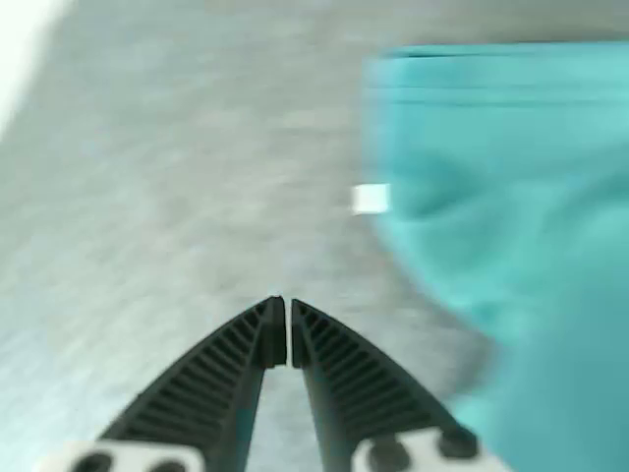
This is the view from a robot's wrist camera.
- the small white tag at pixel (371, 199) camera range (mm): 210
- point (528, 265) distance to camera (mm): 174
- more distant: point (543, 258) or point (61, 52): point (61, 52)
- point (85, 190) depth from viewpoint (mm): 328
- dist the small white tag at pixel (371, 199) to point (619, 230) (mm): 98
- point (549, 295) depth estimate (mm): 169
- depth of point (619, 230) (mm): 159
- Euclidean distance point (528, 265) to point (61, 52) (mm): 375
